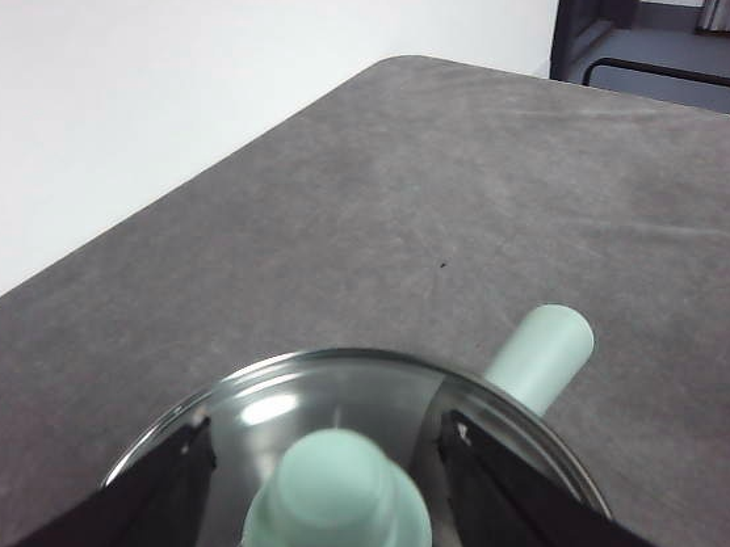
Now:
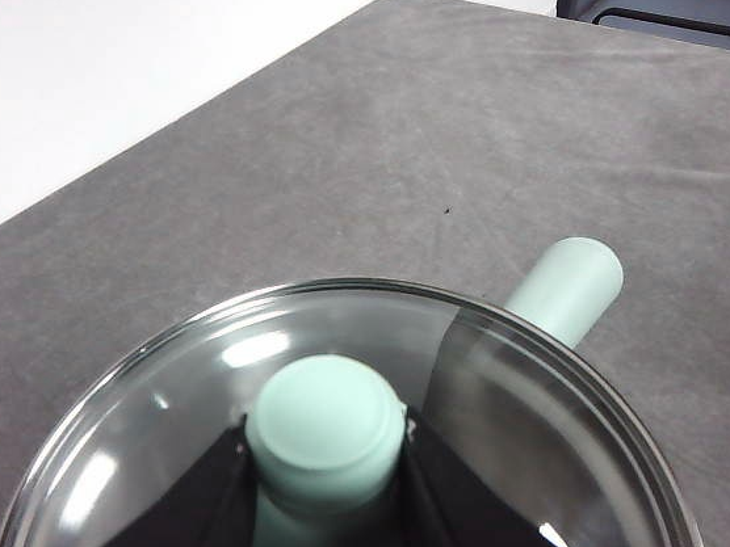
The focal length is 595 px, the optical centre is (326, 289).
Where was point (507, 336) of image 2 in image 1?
[485, 401]
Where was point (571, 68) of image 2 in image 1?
[559, 128]
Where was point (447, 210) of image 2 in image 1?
[442, 264]
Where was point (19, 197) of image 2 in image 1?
[46, 253]
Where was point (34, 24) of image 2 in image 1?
[65, 99]
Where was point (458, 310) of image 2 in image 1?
[444, 377]
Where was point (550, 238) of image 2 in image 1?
[537, 292]
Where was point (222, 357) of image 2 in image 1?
[243, 415]
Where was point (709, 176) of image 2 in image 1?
[687, 232]
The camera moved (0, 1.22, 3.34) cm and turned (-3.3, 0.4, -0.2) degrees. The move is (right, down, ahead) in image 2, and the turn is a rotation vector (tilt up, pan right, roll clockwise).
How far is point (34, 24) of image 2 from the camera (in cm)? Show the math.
Same point in image 1: (65, 99)
Lens distortion: small
Without the rotation = (65, 99) rotated by (3.3, -0.4, 0.2) degrees = (55, 59)
Parallax in y = 59 − 24 = 35 px
Pixels from centre = 59 − 289 = -230 px
Depth = (focal length × move down − pixels from centre × move ahead) ÷ parallax = (595 × 1.22 − (-230) × 3.34) ÷ 35 = (725.9 − (-768.2)) ÷ 35 = 1494.1 ÷ 35 = 42.7 cm
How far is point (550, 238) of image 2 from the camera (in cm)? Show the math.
Same point in image 1: (537, 292)
Lens distortion: small
Without the rotation = (537, 292) rotated by (3.3, -0.4, 0.2) degrees = (533, 258)
Parallax in y = 258 − 238 = 20 px
Pixels from centre = 258 − 289 = -31 px
Depth = (focal length × move down − pixels from centre × move ahead) ÷ parallax = (595 × 1.22 − (-31) × 3.34) ÷ 20 = (725.9 − (-103.54)) ÷ 20 = 829.44 ÷ 20 = 41.5 cm
